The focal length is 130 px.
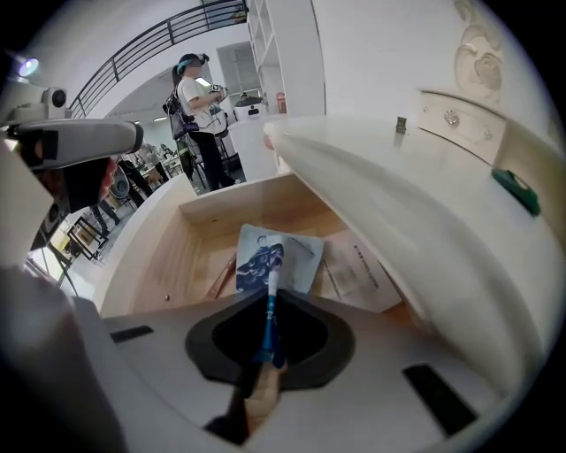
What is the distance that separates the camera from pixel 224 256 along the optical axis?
0.620 ft

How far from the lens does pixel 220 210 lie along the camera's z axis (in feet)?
0.623

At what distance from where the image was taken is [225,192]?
0.174 m

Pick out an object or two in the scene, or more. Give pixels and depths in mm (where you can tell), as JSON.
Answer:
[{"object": "blue printed card", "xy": [296, 259]}, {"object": "open wooden drawer", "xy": [159, 257], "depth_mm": 117}]

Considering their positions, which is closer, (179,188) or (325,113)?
(179,188)

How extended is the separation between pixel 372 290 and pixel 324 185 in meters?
0.133

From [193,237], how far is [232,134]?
0.776 metres

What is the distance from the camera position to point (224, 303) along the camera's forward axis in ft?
0.256

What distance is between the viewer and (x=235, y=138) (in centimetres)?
71.2

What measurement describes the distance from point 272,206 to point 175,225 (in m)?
0.142

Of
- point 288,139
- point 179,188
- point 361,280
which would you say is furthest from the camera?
point 179,188

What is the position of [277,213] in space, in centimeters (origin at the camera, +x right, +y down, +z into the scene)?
(-0.1, -1.9, 20.5)

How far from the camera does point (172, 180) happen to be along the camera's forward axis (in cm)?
18.7

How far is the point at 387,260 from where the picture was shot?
1.36 inches

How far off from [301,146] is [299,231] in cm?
13.3

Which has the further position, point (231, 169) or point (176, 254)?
point (231, 169)

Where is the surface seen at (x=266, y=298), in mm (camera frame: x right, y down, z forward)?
(-9, 57, 96)

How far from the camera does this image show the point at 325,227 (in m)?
0.192
